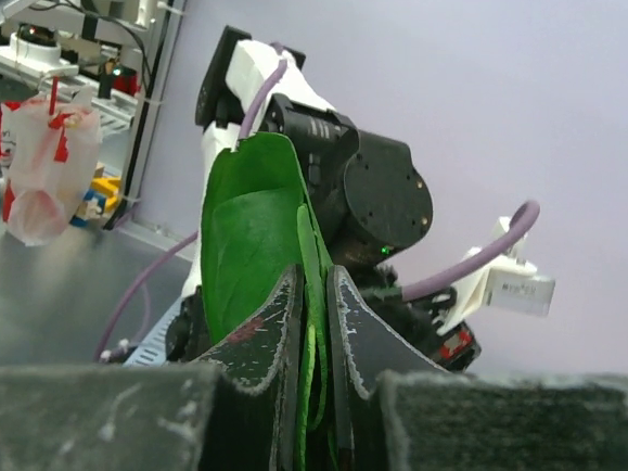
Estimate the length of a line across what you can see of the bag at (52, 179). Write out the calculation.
True size ≈ 20.8 cm
Endpoints: (50, 95), (55, 238)
Apparent size = √((55 − 50)² + (238 − 95)²) = 143 px
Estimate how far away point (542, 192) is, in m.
0.704
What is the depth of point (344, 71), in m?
0.679
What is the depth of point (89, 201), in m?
0.732
